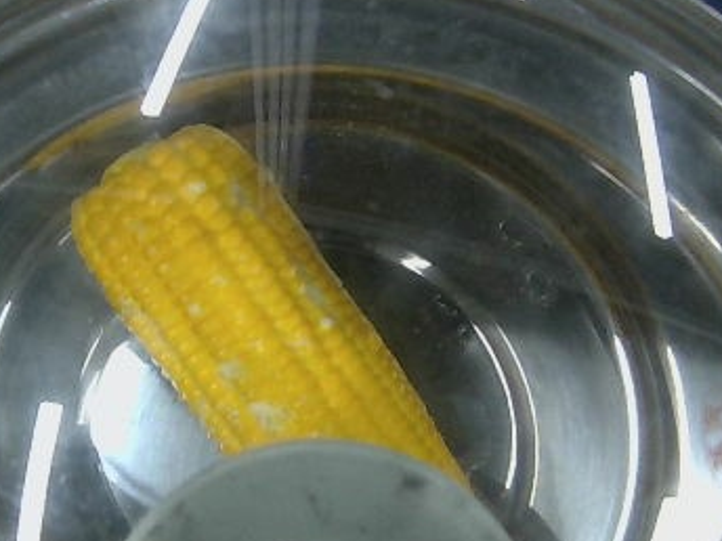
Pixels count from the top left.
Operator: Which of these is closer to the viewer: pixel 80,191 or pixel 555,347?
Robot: pixel 80,191
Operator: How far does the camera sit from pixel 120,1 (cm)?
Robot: 19.4
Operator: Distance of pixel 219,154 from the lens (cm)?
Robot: 22.1
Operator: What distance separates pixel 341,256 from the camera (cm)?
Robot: 26.7
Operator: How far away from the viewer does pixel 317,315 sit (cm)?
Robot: 22.7
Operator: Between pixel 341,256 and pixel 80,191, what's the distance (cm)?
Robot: 7.6
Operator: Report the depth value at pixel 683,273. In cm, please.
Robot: 23.3
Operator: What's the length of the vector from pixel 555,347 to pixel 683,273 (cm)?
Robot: 4.5
